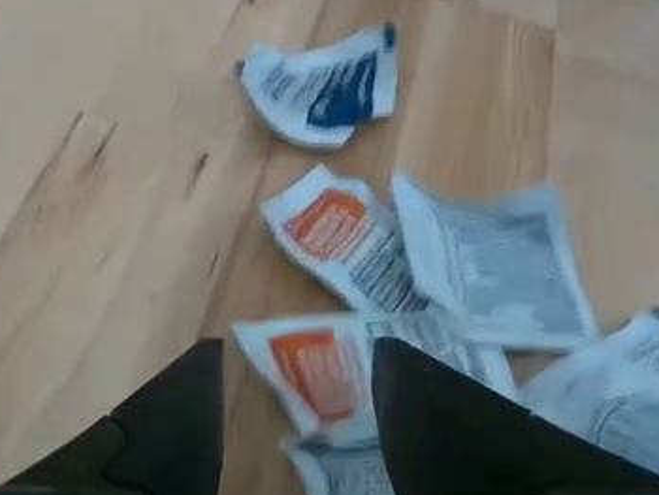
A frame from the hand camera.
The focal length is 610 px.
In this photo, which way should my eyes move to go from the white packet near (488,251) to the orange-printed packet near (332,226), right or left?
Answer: left
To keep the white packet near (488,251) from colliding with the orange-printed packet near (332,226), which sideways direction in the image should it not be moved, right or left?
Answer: left
